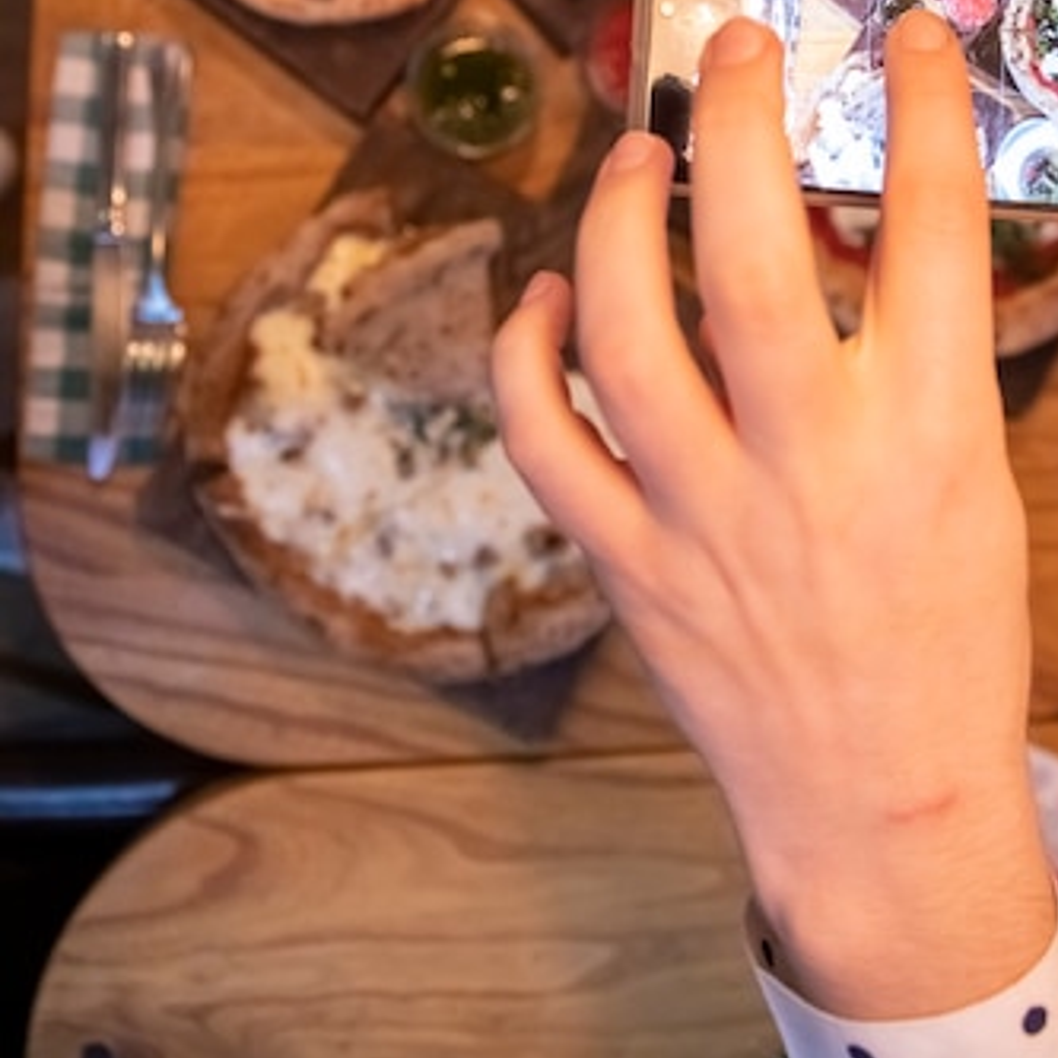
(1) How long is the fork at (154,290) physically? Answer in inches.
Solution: Somewhere around 7.0 inches.
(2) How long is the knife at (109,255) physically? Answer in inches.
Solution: Somewhere around 8.7 inches.
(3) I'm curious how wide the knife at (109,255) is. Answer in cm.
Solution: About 1.7 centimeters across.
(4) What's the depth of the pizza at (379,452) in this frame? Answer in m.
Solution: 1.348 meters from the camera.
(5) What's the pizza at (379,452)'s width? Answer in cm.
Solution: Approximately 22.8 centimeters.
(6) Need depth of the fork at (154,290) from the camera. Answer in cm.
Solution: Close to 135.1 centimeters.
